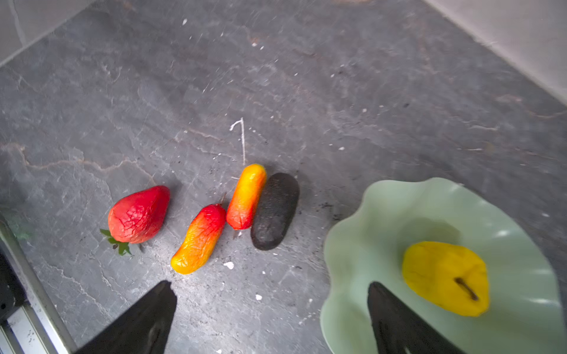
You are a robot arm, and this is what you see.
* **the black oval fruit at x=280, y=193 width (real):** 43 millimeters.
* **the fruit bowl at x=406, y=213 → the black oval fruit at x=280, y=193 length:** 153 millimeters.
